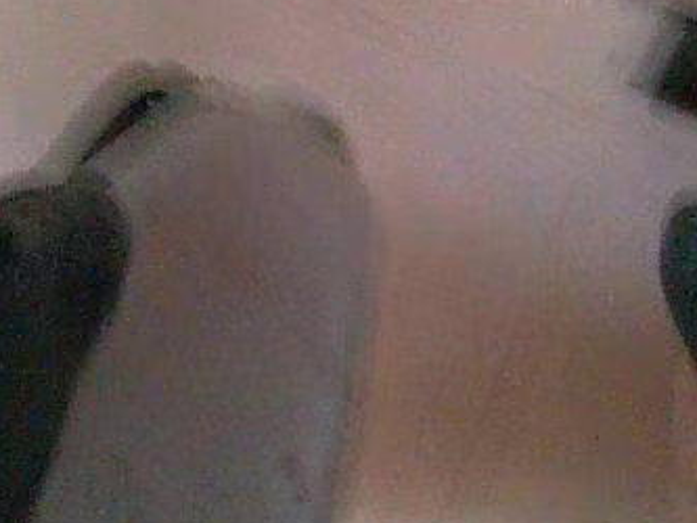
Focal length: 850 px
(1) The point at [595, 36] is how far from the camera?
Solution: 56.3 cm
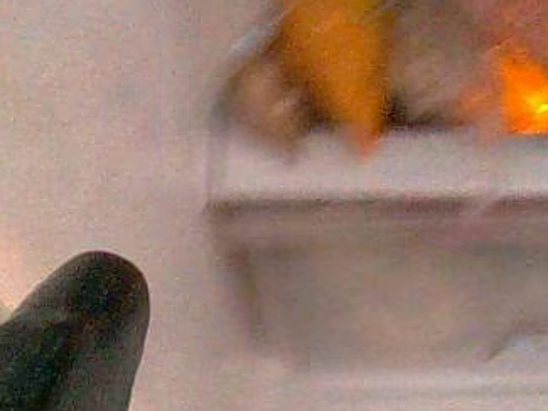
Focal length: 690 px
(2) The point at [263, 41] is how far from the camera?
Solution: 31.2 cm
